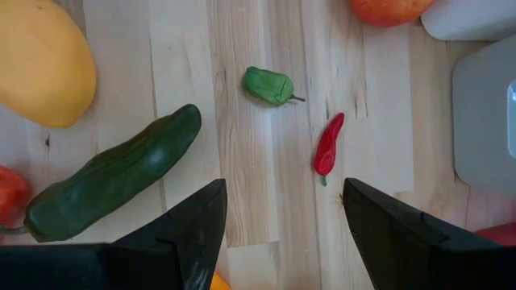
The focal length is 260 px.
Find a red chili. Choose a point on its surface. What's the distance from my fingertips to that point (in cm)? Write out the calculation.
Where the fingertips would meet: at (286, 191), depth ≈ 10.9 cm
Red chili: at (326, 147), depth ≈ 21.5 cm
Ahead = object depth − fingertip depth = 21.5 − 10.9 = 10.6 cm
Right of the fingertips ≈ 4.3 cm
Down from the fingertips ≈ -1.8 cm
Straight-line distance = √(ahead² + right² + down²) = √(10.6² + 4.3² + (-1.8)²) = 11.6 cm
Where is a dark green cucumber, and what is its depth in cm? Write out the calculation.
Location: (79, 200)
Opposite edges: (30, 232), (201, 120)
Apparent span = √((201 − 30)² + (232 − 120)²) = 204 px
Physical span ≈ 12.5 cm
Distance = focal length × physical span / apparent span = 260 × 12.5 / 204 = 15.9 cm
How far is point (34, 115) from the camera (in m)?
0.152
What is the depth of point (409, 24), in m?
0.233
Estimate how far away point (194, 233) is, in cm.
7.0
